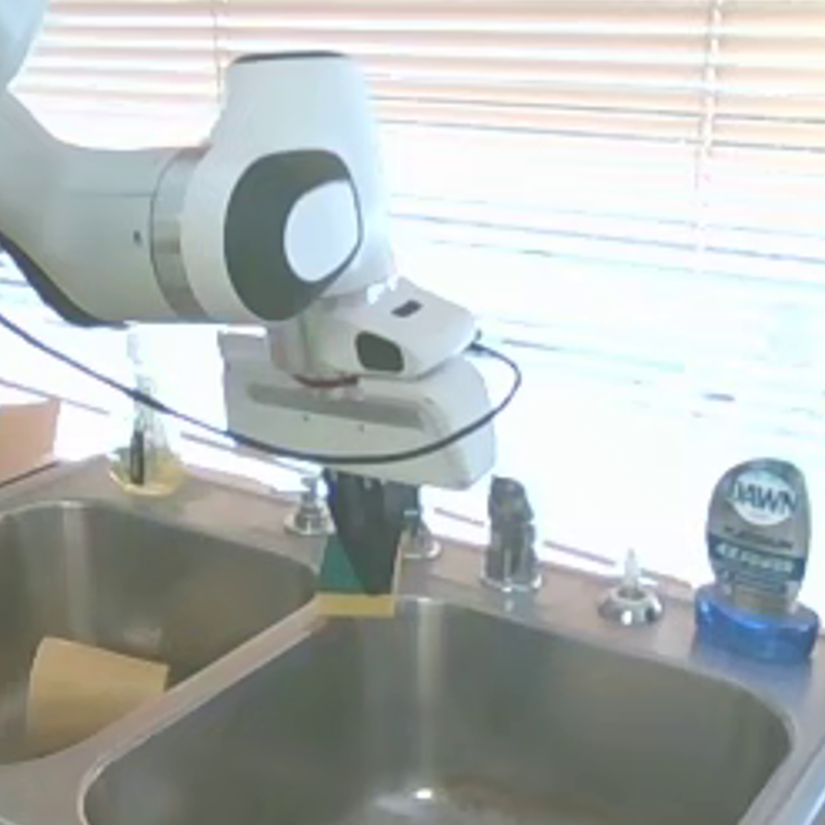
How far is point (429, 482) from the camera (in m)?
0.788
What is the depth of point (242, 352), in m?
0.841
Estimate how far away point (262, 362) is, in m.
0.831
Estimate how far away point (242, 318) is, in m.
0.675
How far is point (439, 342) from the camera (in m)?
0.744
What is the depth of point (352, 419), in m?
0.804
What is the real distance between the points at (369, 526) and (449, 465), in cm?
10.0
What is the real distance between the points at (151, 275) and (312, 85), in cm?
13.4
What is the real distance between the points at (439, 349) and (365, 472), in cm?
10.8
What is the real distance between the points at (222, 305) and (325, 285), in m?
0.057
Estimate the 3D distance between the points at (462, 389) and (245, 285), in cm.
16.0
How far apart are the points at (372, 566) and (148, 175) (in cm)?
30.2
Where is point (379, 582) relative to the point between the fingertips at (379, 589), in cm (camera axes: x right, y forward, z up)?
0.0, -1.7, 0.5
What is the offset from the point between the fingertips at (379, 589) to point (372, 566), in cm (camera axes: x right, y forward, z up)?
-0.5, -2.5, 1.6
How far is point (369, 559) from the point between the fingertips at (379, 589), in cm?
3.4
